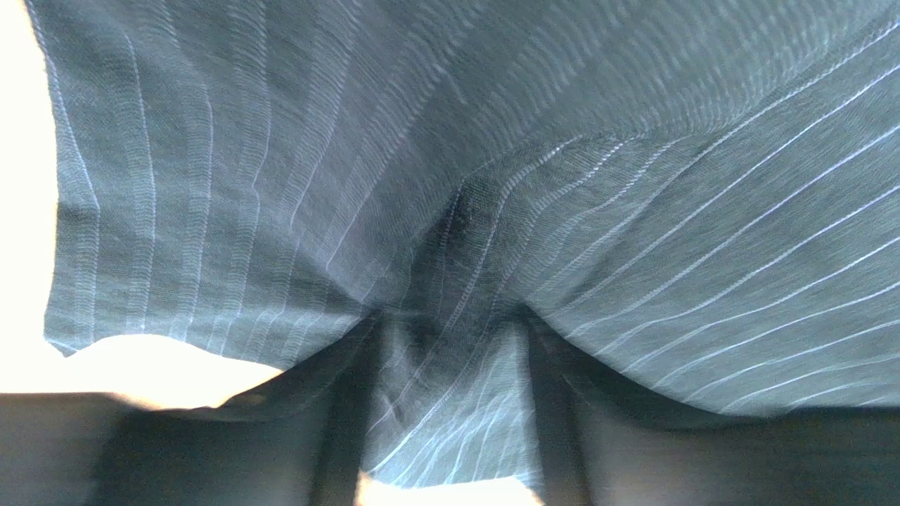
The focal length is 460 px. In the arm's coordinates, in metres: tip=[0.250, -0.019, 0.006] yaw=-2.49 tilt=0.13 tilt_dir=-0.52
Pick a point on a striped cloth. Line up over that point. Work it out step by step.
Striped cloth: pixel (610, 162)
Spot straight below the gripper: (454, 315)
Gap right in the image ~ 0.038 m
Gap up in the image ~ 0.056 m
Image right, in the arm's axes = (cos(yaw), sin(yaw)) = (cos(-2.49), sin(-2.49)) = (-0.795, -0.606)
Image up, in the arm's axes = (-sin(yaw), cos(yaw)) = (0.606, -0.795)
Move = gap right * image right + gap up * image up = 0.038 * (-0.795, -0.606) + 0.056 * (0.606, -0.795) = (0.004, -0.068) m
Target = tip + move = (0.250, -0.019) + (0.004, -0.068) = (0.254, -0.087) m
Length of the move = sqrt(0.004**2 + (-0.068)**2) = 0.068 m
Already lined up (within 0.02 m)? 0.068 >= 0.02, so no
